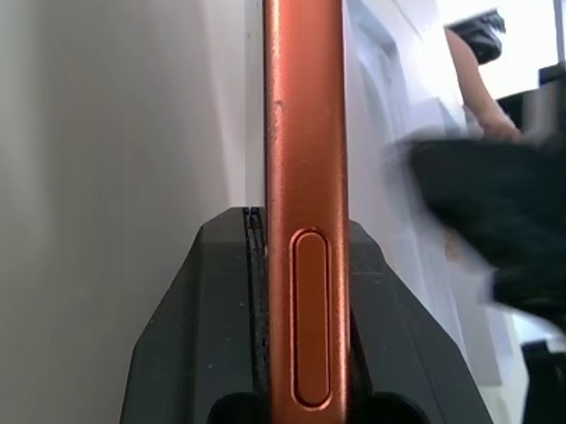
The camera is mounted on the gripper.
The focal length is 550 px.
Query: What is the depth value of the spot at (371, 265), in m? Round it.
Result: 0.08 m
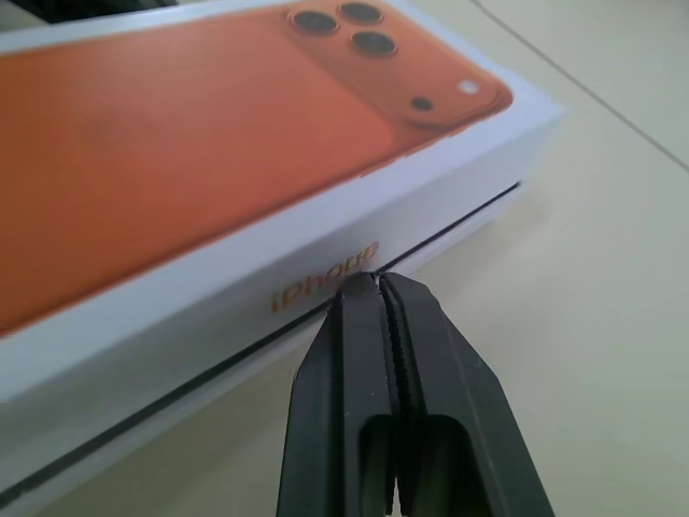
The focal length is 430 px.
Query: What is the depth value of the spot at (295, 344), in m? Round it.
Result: 0.10 m
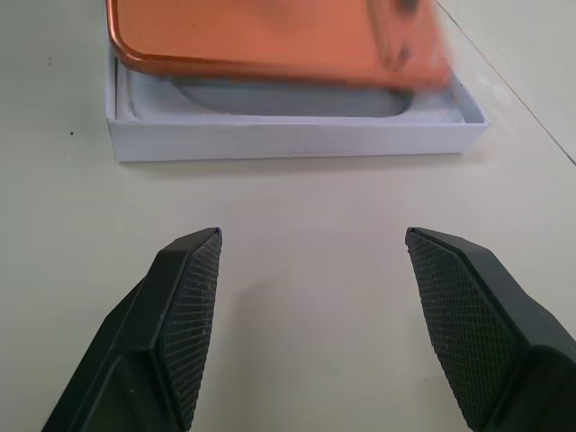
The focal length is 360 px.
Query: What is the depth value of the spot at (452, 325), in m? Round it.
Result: 0.08 m
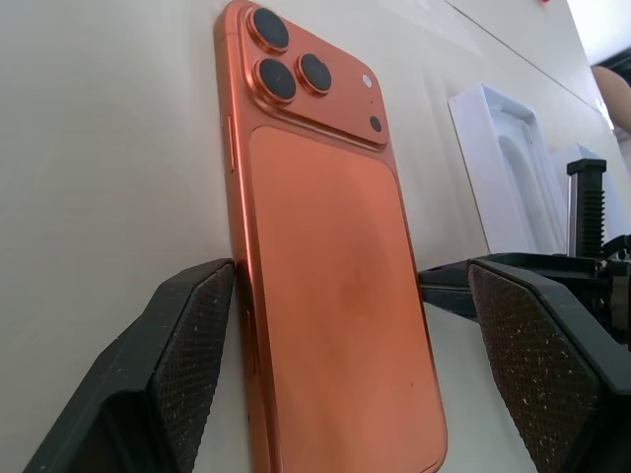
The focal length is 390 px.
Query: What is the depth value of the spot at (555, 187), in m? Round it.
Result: 0.29 m
